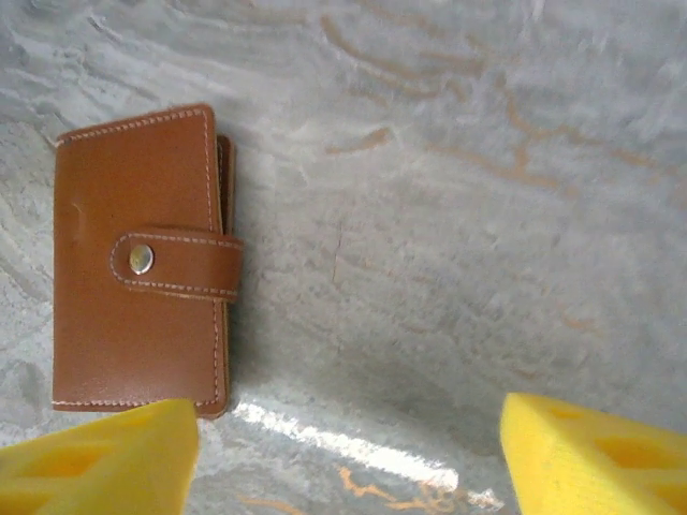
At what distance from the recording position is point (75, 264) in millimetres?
154

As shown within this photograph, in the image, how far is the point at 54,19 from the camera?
18.8 cm

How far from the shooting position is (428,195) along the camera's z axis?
138 mm

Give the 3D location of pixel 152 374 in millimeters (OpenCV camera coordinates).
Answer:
(-66, 40, 142)

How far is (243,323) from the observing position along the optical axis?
0.15 m

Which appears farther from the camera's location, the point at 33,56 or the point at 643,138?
the point at 33,56

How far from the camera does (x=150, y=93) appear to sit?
17.1 cm

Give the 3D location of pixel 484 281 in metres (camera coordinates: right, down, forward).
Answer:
(0.044, 0.007, 0.132)

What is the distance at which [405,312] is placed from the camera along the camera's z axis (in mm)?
138

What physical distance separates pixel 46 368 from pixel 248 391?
97 mm

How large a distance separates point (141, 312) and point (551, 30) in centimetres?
16.3

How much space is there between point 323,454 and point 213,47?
158 millimetres

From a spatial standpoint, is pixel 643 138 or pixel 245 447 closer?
pixel 643 138

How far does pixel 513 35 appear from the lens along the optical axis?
0.13m

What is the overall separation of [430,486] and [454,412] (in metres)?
0.03

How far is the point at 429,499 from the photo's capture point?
0.13 meters

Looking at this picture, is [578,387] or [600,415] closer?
[600,415]

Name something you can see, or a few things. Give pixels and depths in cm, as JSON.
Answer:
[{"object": "card holder", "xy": [134, 269], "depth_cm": 14.1}]
